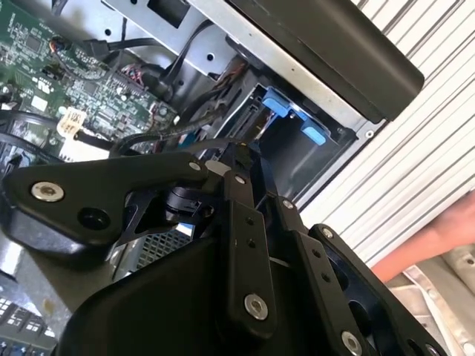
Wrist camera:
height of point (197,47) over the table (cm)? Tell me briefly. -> Its height is 9.2 cm.
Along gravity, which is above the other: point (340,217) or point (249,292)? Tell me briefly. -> It's point (249,292).
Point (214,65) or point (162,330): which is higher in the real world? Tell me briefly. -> Point (162,330) is higher.
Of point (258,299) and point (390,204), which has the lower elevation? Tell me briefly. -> Point (390,204) is lower.
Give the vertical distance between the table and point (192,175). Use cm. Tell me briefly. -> It's 23.0 cm up.
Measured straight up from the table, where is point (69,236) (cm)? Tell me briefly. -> It's 27.2 cm up.
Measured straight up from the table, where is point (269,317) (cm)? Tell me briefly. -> Its height is 28.2 cm.
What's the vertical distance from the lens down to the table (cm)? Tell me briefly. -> The camera is at 32.1 cm.
